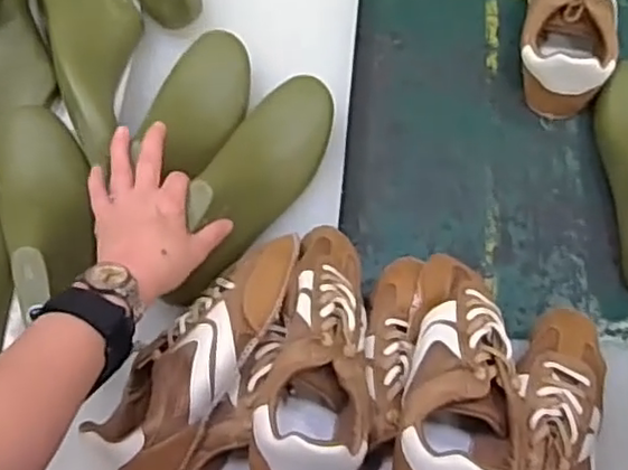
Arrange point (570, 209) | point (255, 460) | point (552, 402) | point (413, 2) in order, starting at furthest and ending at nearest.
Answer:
1. point (413, 2)
2. point (570, 209)
3. point (552, 402)
4. point (255, 460)

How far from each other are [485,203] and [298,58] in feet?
0.787

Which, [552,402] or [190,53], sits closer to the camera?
[552,402]

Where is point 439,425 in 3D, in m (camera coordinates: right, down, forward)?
(0.098, 0.149, 0.537)

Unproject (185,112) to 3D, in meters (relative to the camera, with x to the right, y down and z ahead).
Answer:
(-0.119, -0.113, 0.645)

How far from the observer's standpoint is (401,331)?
580mm

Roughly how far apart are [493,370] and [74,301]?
12.02 inches

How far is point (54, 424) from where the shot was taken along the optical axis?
1.380 feet

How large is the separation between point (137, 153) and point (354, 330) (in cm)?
23.2

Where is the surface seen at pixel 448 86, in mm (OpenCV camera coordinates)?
(147, -163, 768)

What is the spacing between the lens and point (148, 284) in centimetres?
51.5

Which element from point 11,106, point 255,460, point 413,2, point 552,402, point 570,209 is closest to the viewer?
point 255,460

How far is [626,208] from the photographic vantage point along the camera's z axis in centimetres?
68.4

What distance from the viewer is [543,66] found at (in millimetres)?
716

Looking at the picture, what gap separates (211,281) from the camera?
604mm

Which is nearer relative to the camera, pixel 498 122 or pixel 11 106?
pixel 11 106

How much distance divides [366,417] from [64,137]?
388 millimetres

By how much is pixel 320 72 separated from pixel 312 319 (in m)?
0.292

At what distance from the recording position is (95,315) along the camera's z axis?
46.4 cm

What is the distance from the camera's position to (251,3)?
71.5cm

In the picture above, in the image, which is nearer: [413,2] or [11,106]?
[11,106]

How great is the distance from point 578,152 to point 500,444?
0.353 metres

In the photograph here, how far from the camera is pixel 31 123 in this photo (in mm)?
655
